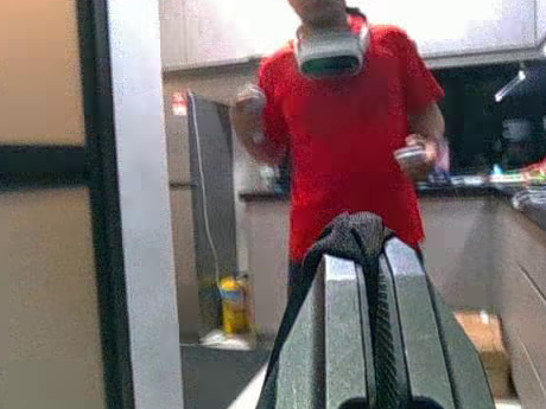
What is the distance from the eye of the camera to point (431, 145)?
1.083 m

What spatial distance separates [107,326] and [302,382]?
1.137m

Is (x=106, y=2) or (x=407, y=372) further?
(x=106, y=2)

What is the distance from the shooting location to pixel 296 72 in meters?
1.129

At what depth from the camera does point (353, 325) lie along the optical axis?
0.077 meters

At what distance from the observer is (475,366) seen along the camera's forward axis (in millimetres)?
73

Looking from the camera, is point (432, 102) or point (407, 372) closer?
point (407, 372)

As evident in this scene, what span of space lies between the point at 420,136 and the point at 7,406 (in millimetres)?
969

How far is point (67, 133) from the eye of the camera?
100.7cm

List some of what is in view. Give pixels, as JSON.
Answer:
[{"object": "red shirt", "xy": [342, 133]}]

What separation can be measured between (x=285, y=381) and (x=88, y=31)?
1090mm

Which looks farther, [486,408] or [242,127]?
[242,127]

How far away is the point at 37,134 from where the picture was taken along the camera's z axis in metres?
0.947

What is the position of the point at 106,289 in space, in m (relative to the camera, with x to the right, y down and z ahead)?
(-0.369, 0.190, 1.114)

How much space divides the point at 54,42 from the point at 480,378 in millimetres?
1063

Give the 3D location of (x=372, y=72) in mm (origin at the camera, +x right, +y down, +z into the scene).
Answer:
(230, -304, 1082)

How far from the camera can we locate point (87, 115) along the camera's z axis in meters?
1.044

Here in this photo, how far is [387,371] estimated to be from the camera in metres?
0.073
